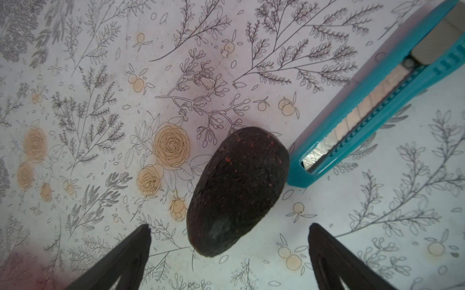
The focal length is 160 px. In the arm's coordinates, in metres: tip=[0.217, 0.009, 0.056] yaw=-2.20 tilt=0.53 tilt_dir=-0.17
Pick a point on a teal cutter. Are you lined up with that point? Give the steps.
Teal cutter: pixel (399, 67)
Going straight down, the gripper lands at: (228, 231)
Offset right in the picture ≈ 0.106 m
Offset up in the picture ≈ 0.096 m
Picture right, in the arm's axes = (cos(yaw), sin(yaw)) = (cos(-2.20), sin(-2.20)) = (-0.589, -0.808)
Picture up, in the arm's axes = (-sin(yaw), cos(yaw)) = (0.808, -0.589)
Move = offset right × picture right + offset up × picture up = 0.106 × (-0.589, -0.808) + 0.096 × (0.808, -0.589) = (0.015, -0.142) m
New position = tip + move = (0.217, 0.009) + (0.015, -0.142) = (0.232, -0.133) m
Distance to move = √(0.015² + (-0.142)²) = 0.143 m
Lined up (within 0.02 m)? 0.143 ≥ 0.02, so no
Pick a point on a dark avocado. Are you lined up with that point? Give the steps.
Dark avocado: pixel (239, 186)
Going straight down, the gripper lands at: (228, 231)
Offset right in the picture ≈ 0.007 m
Offset up in the picture ≈ 0.026 m
Picture right, in the arm's axes = (cos(yaw), sin(yaw)) = (cos(-2.20), sin(-2.20)) = (-0.589, -0.808)
Picture up, in the arm's axes = (-sin(yaw), cos(yaw)) = (0.808, -0.589)
Move = offset right × picture right + offset up × picture up = 0.007 × (-0.589, -0.808) + 0.026 × (0.808, -0.589) = (0.017, -0.021) m
New position = tip + move = (0.217, 0.009) + (0.017, -0.021) = (0.234, -0.012) m
Distance to move = √(0.017² + (-0.021)²) = 0.027 m
Lined up (within 0.02 m)? 0.027 ≥ 0.02, so no
